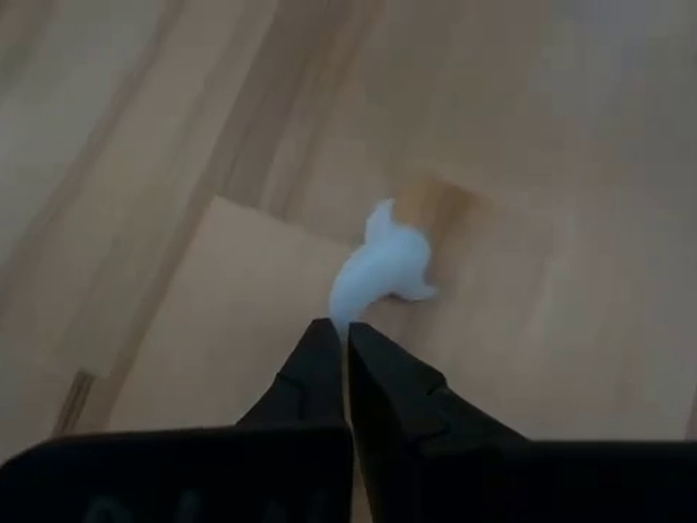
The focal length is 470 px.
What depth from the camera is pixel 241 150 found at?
4.61 inches

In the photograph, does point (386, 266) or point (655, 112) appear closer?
point (386, 266)

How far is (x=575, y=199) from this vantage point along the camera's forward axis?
0.418 feet

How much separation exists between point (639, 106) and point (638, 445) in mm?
127

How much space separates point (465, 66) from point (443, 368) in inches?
3.18

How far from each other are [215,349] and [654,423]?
0.11m

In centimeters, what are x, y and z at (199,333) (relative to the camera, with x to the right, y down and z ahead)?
(-3.5, 1.7, 10.8)

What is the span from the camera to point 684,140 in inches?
5.33

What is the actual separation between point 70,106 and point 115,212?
30 mm

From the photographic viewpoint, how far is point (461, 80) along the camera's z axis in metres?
0.13

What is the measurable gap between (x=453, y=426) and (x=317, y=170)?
7.5 cm

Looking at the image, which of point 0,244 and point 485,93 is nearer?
point 0,244

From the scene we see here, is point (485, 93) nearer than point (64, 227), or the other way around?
point (64, 227)

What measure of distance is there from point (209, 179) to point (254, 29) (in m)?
0.04

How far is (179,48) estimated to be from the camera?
0.392ft

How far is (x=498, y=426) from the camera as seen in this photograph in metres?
0.06

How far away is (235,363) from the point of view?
10.8 centimetres

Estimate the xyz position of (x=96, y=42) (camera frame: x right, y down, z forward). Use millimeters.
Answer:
(-65, -56, 117)

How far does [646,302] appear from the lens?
0.12 meters

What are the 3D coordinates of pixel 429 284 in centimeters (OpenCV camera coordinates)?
(2.0, 0.6, 11.8)

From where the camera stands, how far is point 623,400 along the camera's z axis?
0.12 metres
